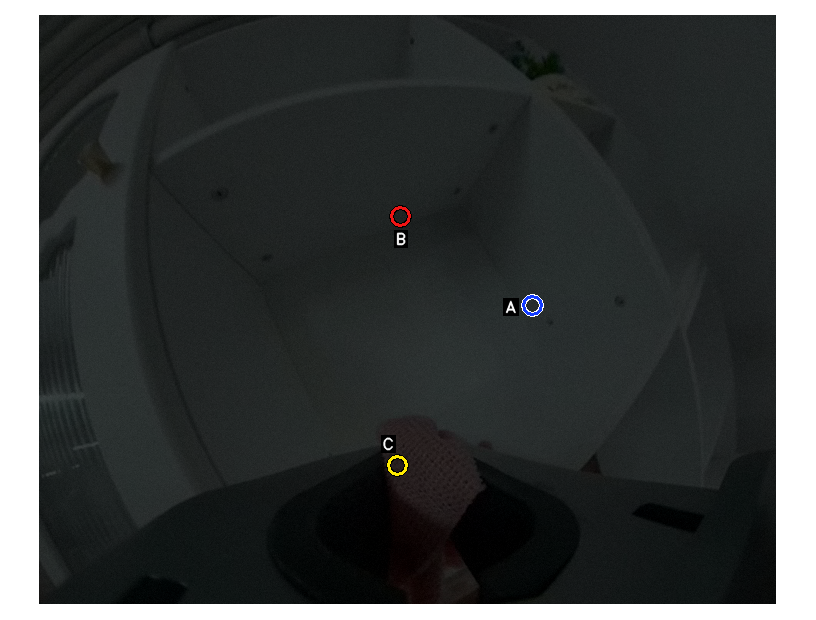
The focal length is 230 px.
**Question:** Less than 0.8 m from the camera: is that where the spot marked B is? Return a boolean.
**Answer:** true

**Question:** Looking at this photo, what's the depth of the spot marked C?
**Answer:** The spot marked C sits about 0.076 m away.

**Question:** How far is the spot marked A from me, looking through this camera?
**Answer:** Its depth is about 0.375 m.

